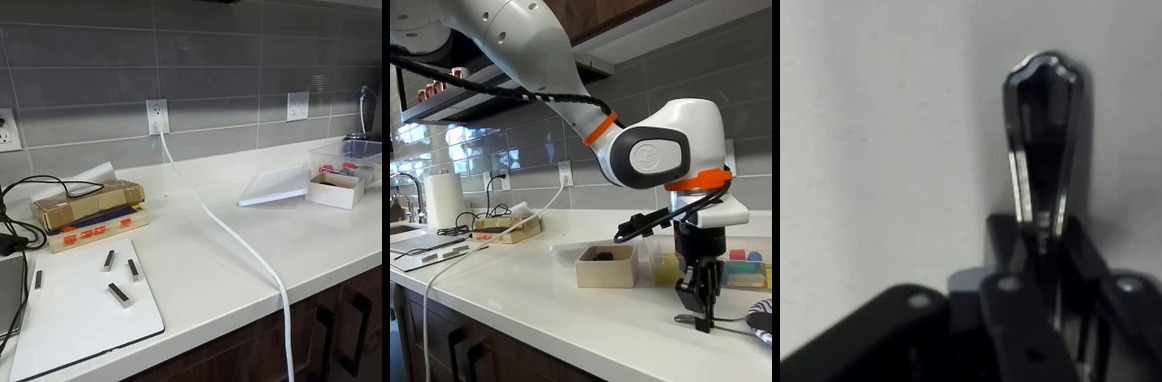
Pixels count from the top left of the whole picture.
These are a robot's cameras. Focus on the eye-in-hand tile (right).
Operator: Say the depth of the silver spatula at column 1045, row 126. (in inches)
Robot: 6
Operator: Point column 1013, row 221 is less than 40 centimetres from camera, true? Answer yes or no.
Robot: yes
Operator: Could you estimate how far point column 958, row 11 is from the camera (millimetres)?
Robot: 153
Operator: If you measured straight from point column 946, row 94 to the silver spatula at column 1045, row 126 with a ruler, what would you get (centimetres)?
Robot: 3
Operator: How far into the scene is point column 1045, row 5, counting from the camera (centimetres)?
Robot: 15
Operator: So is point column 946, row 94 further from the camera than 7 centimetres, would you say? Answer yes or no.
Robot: yes
